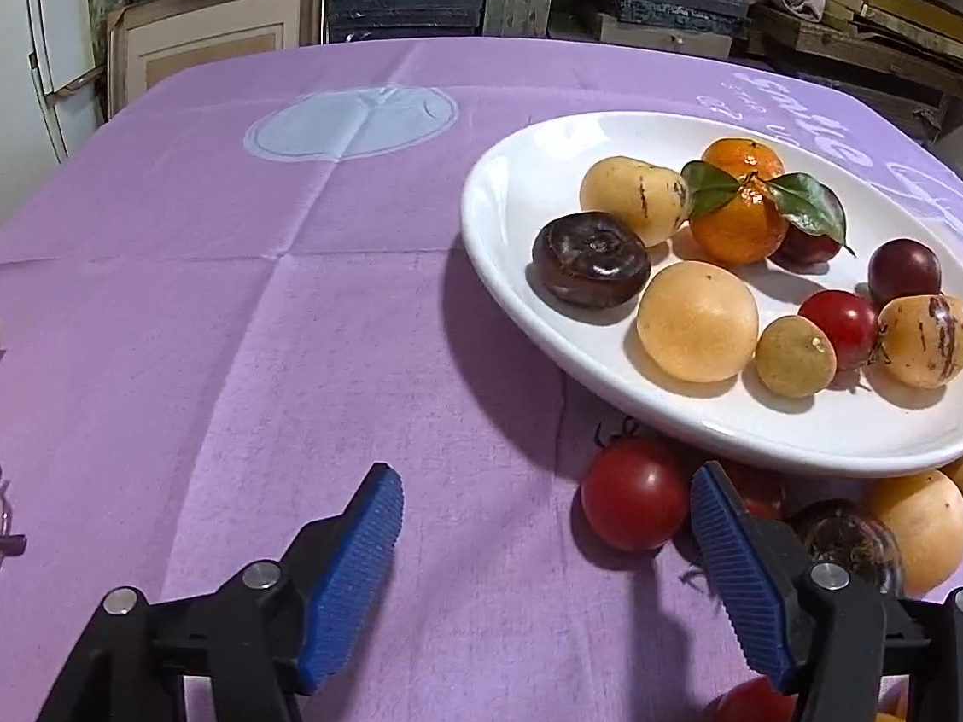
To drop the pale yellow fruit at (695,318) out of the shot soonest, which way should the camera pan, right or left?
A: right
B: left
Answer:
B
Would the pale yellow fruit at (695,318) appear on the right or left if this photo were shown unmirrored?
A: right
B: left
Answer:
A
